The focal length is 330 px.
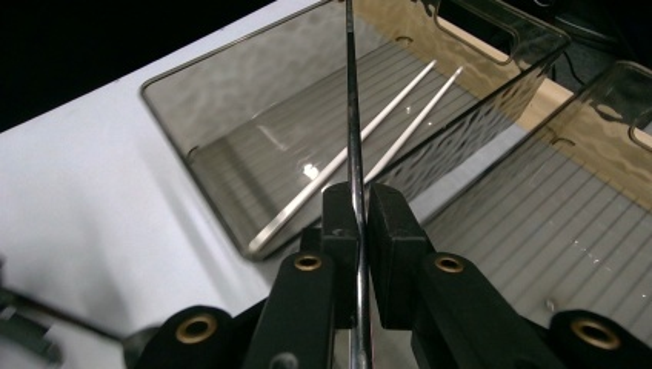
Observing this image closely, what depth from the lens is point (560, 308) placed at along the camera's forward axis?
0.207 m

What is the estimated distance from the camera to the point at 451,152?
0.758 ft

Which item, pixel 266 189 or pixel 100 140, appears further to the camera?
pixel 100 140

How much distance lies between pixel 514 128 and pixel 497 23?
8.6cm

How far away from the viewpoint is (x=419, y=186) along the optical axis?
9.49 inches

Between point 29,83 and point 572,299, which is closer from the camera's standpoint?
point 572,299

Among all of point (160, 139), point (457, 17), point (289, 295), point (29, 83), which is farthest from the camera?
point (29, 83)

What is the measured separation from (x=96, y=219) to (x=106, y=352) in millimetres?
103

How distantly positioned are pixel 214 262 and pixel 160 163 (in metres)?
0.107

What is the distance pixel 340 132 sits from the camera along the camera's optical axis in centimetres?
28.9

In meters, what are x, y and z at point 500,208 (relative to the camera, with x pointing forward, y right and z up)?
(0.245, 0.129, -0.016)

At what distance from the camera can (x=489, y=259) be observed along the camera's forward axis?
0.226 meters

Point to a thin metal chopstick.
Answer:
(351, 116)

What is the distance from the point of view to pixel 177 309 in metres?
0.222

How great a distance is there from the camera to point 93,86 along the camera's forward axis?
0.370 m

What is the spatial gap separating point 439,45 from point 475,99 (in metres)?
0.068

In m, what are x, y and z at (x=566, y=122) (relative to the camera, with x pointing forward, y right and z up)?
(0.257, 0.188, 0.050)

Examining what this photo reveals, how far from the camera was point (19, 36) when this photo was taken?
1.081 ft
